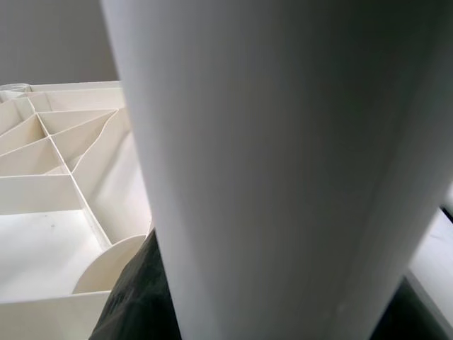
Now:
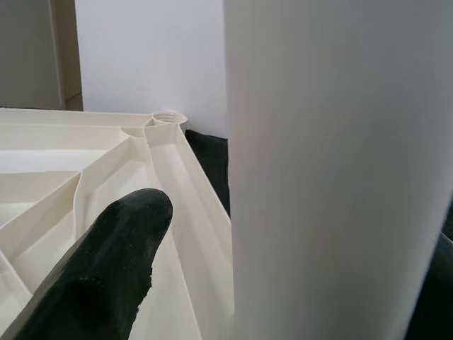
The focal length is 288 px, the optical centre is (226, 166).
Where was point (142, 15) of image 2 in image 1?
out of view
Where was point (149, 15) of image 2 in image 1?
out of view
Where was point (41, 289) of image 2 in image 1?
on the gripper
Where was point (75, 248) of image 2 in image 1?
on the gripper
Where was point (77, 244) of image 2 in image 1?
on the gripper
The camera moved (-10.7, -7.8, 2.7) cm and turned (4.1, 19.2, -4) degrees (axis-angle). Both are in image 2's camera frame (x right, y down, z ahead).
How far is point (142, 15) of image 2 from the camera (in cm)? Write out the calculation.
Match in image 1: out of view, so can't triangulate
Estimated depth ≈ 42.6 cm
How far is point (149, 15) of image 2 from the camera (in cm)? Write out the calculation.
Match in image 1: out of view, so can't triangulate
Estimated depth ≈ 42.6 cm
